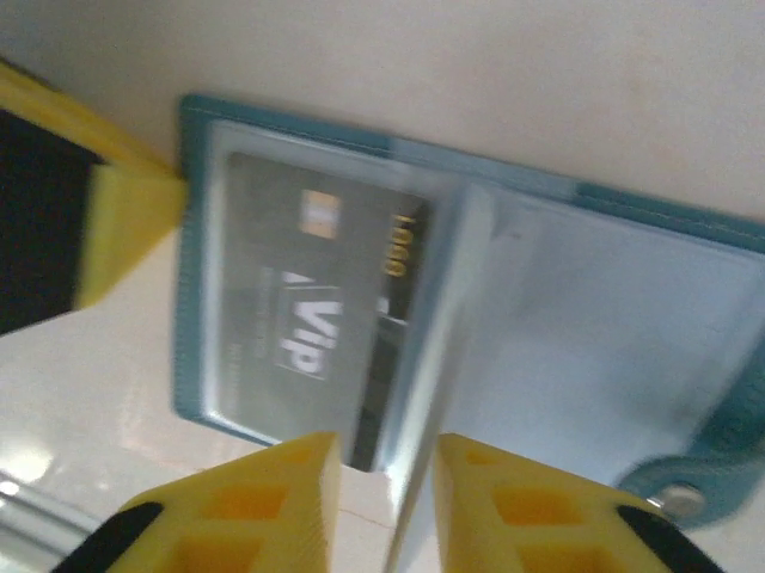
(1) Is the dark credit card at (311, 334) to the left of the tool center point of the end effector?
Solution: Yes
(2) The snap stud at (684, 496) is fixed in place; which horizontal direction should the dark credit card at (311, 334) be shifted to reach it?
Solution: Right
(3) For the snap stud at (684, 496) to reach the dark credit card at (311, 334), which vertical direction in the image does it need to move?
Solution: Up
